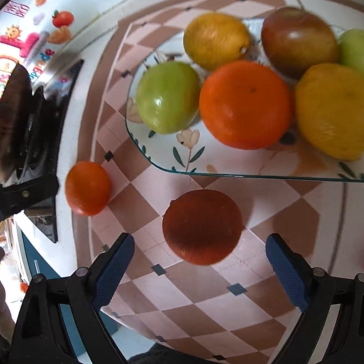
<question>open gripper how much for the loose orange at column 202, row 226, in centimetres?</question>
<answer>About 5.1 centimetres.</answer>
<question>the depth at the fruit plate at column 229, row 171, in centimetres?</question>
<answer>About 11.9 centimetres.</answer>
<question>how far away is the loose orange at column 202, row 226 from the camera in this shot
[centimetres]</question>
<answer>About 10.3 centimetres.</answer>
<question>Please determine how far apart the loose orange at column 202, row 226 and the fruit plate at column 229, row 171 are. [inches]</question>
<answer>About 1.7 inches.</answer>
